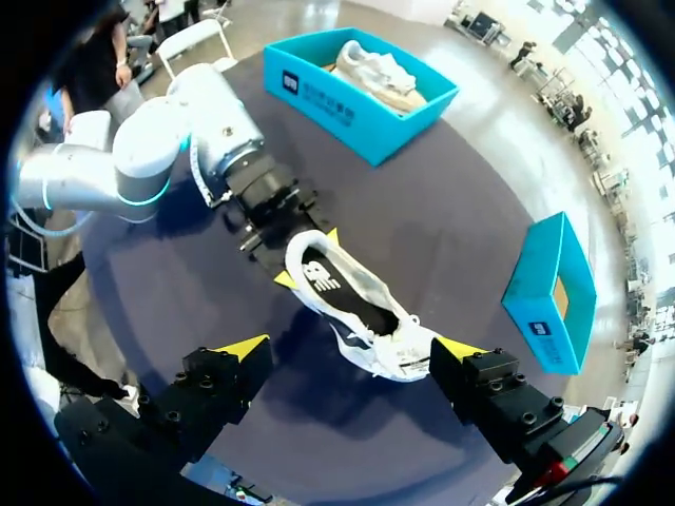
(1) Depth-wise, which is further back, point (503, 202) or the dark insole near (343, 290)? Reply in plain English.
Solution: Farther: point (503, 202)
(2) So how far away from us is point (375, 215) in this picture? Measure in cm. Roughly is fine. Reply in plain English.
Solution: The camera is 40 cm from point (375, 215).
(3) How far is point (368, 338) from where the picture was taken? Measure in cm. Roughly is fine. Reply in plain English.
Solution: The camera is 27 cm from point (368, 338).
(4) What is the distance between the camera and point (460, 278)? Measure in cm. Roughly is fine. Reply in plain English.
Solution: About 41 cm from the camera.
(5) Does point (469, 382) or point (509, 278) sit farther from the camera? Reply in plain English.
Solution: Point (509, 278), I'd say.
(6) Let me know the depth of point (216, 358). Measure in cm. Roughly is fine. Reply in plain English.
Solution: Somewhere near 7 cm.
